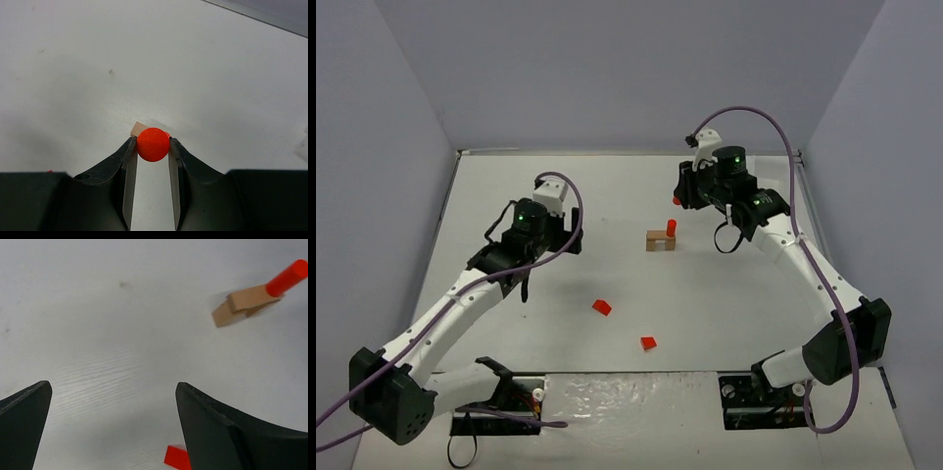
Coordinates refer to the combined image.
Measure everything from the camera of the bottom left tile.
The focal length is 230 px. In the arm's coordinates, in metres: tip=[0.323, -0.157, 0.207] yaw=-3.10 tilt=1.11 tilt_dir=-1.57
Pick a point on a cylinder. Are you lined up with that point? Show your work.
Cylinder: at (289, 277)
Spot straight below the gripper: (108, 401)
Error right in the picture ≈ 0.213 m
Error up in the picture ≈ 0.141 m
Picture right, in the arm's axes = (cos(yaw), sin(yaw)) = (cos(-3.10), sin(-3.10)) = (-0.999, -0.042)
Picture up, in the arm's axes = (-sin(yaw), cos(yaw)) = (0.042, -0.999)
Move = error right · picture right + error up · picture up = 0.213 · (-0.999, -0.042) + 0.141 · (0.042, -0.999) = (-0.207, -0.150) m
New position = tip + move = (0.323, -0.157) + (-0.207, -0.150) = (0.116, -0.307) m
Distance to move = √((-0.207)² + (-0.150)²) = 0.256 m
Lined up (within 0.02 m)? 0.256 ≥ 0.02, so no
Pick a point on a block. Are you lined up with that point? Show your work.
Block: at (239, 305)
Spot straight below the gripper: (108, 401)
Error right in the picture ≈ 0.171 m
Error up in the picture ≈ 0.122 m
Picture right, in the arm's axes = (cos(yaw), sin(yaw)) = (cos(-3.10), sin(-3.10)) = (-0.999, -0.042)
Picture up, in the arm's axes = (-sin(yaw), cos(yaw)) = (0.042, -0.999)
Move = error right · picture right + error up · picture up = 0.171 · (-0.999, -0.042) + 0.122 · (0.042, -0.999) = (-0.166, -0.129) m
New position = tip + move = (0.323, -0.157) + (-0.166, -0.129) = (0.157, -0.286) m
Distance to move = √((-0.166)² + (-0.129)²) = 0.210 m
Lined up (within 0.02 m)? 0.210 ≥ 0.02, so no
